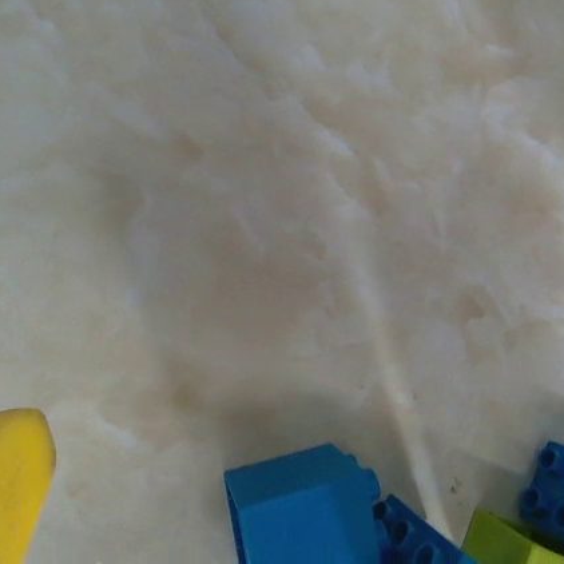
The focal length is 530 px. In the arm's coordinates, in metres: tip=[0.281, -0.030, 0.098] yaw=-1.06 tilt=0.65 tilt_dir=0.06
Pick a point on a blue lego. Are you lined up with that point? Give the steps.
Blue lego: pixel (298, 504)
Spot straight below the gripper: (231, 379)
Error right in the picture ≈ 0.015 m
Error up in the picture ≈ -0.031 m
Picture right, in the arm's axes = (cos(yaw), sin(yaw)) = (cos(-1.06), sin(-1.06)) = (0.489, -0.872)
Picture up, in the arm's axes = (-sin(yaw), cos(yaw)) = (0.872, 0.489)
Move = error right · picture right + error up · picture up = 0.015 · (0.489, -0.872) + (-0.031) · (0.872, 0.489) = (-0.020, -0.028) m
New position = tip + move = (0.281, -0.030) + (-0.020, -0.028) = (0.261, -0.058) m
Length of the move = √((-0.020)² + (-0.028)²) = 0.034 m
Lined up (within 0.02 m)? 0.034 ≥ 0.02, so no
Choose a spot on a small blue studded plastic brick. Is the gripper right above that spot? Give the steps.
Small blue studded plastic brick: pixel (408, 540)
Spot straight below the gripper: (231, 379)
Error right in the picture ≈ 0.048 m
Error up in the picture ≈ -0.044 m
Picture right, in the arm's axes = (cos(yaw), sin(yaw)) = (cos(-1.06), sin(-1.06)) = (0.489, -0.872)
Picture up, in the arm's axes = (-sin(yaw), cos(yaw)) = (0.872, 0.489)
Move = error right · picture right + error up · picture up = 0.048 · (0.489, -0.872) + (-0.044) · (0.872, 0.489) = (-0.015, -0.063) m
New position = tip + move = (0.281, -0.030) + (-0.015, -0.063) = (0.266, -0.093) m
Length of the move = √((-0.015)² + (-0.063)²) = 0.065 m
Lined up (within 0.02 m)? 0.065 ≥ 0.02, so no
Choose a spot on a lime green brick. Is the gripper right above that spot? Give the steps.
Lime green brick: pixel (495, 540)
Spot straight below the gripper: (231, 379)
Error right in the picture ≈ 0.091 m
Error up in the picture ≈ -0.055 m
Picture right, in the arm's axes = (cos(yaw), sin(yaw)) = (cos(-1.06), sin(-1.06)) = (0.489, -0.872)
Picture up, in the arm's axes = (-sin(yaw), cos(yaw)) = (0.872, 0.489)
Move = error right · picture right + error up · picture up = 0.091 · (0.489, -0.872) + (-0.055) · (0.872, 0.489) = (-0.003, -0.106) m
New position = tip + move = (0.281, -0.030) + (-0.003, -0.106) = (0.278, -0.136) m
Length of the move = √((-0.003)² + (-0.106)²) = 0.106 m
Lined up (within 0.02 m)? 0.106 ≥ 0.02, so no
